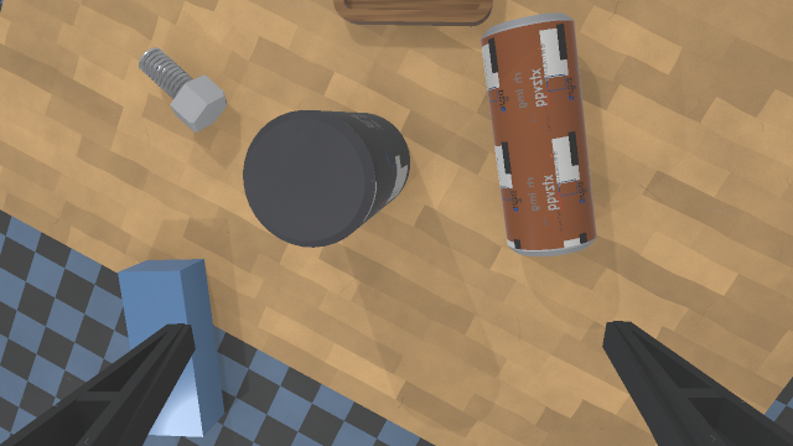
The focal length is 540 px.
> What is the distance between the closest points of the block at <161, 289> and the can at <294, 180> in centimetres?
around 11 centimeters
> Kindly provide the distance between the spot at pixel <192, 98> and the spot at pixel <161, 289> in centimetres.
around 13 centimeters
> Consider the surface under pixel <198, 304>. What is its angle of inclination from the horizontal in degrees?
around 90°
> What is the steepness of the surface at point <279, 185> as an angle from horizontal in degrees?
around 0°
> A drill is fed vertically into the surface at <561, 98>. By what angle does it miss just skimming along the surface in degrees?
around 61°
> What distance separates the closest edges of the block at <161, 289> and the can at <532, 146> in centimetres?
around 22 centimeters
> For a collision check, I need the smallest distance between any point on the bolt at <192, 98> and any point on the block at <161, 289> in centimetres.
around 9 centimeters
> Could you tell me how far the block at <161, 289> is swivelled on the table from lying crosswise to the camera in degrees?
around 86°
